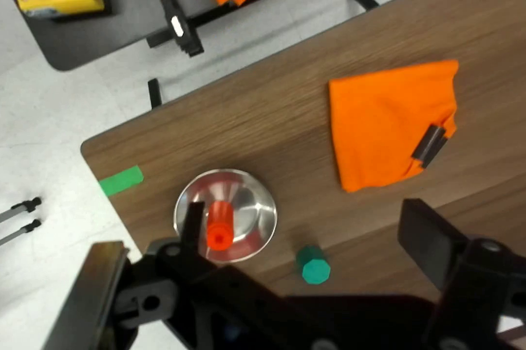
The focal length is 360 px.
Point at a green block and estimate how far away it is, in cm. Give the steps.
Pixel: (312, 264)
Opposite edges: (304, 248), (321, 282)
Size in the image = √((321 − 304)² + (282 − 248)²) = 38 px
True size ≈ 5.3 cm
Depth = focal length × true size / size in the image = 360 × 5.3 / 38 = 50.2 cm
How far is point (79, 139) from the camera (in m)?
1.171
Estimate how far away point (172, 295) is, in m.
0.112
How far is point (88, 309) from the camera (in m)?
0.087
